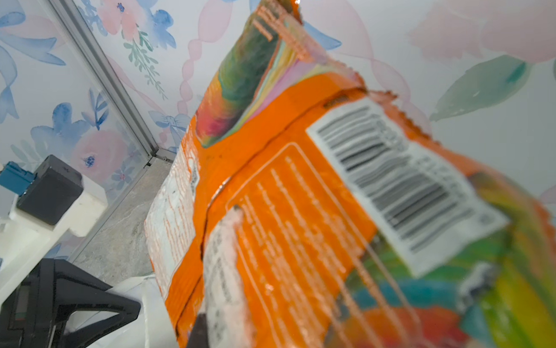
1. distance camera point x=160, y=123
I need it in mm.
643
2. how far point x=160, y=123 from point x=78, y=315
I need it in mm.
498
3. How much farther from the camera is point x=490, y=131 than point x=59, y=302 (mm)?
175
4. Along the viewing direction, how far away is point x=273, y=129 (mm)?
80
